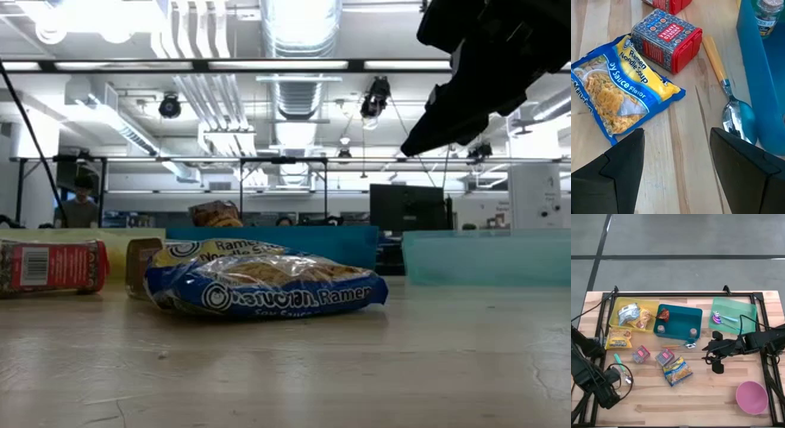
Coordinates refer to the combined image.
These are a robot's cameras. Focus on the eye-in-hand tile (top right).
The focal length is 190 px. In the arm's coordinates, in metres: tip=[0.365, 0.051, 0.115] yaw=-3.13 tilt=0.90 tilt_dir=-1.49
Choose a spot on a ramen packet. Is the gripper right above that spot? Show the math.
Ramen packet: pixel (619, 86)
Where the gripper would land: (682, 180)
Error right in the picture: about -0.073 m
Error up in the picture: about 0.104 m
Picture right, in the arm's axes = (cos(yaw), sin(yaw)) = (cos(-3.13), sin(-3.13)) = (-1.000, -0.012)
Picture up, in the arm's axes = (-sin(yaw), cos(yaw)) = (0.012, -1.000)
Move = error right * picture right + error up * picture up = -0.073 * (-1.000, -0.012) + 0.104 * (0.012, -1.000) = (0.074, -0.103) m
Goal = tip + move = (0.365, 0.051) + (0.074, -0.103) = (0.439, -0.052) m
Distance to move = sqrt(0.074^2 + (-0.103)^2) = 0.127 m
Lined up (within 0.02 m)? 0.127 >= 0.02, so no
